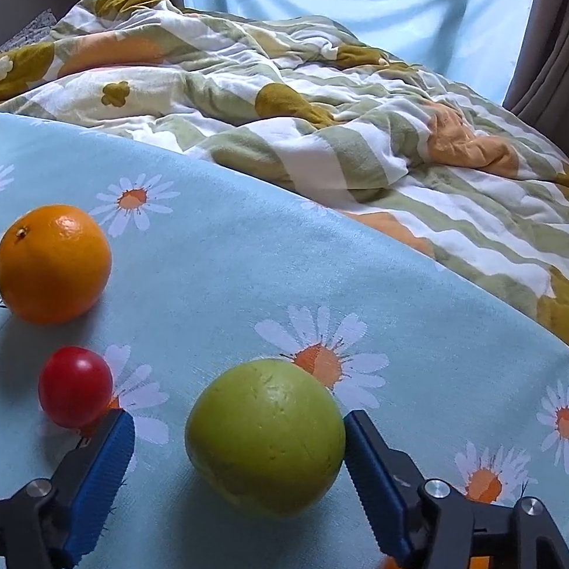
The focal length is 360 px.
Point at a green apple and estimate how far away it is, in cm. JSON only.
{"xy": [264, 432], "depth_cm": 9.0}
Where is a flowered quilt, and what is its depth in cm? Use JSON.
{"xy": [293, 104], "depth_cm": 50.5}
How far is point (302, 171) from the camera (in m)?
0.407
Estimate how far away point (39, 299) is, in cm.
13.4
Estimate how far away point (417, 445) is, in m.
0.131
